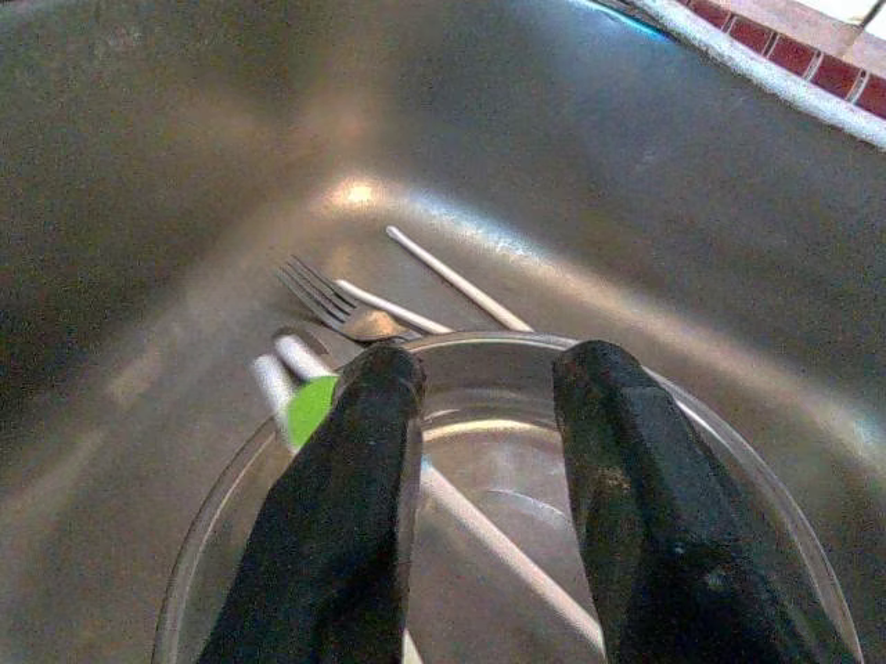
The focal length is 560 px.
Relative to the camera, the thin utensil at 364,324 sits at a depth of 28 centimetres.
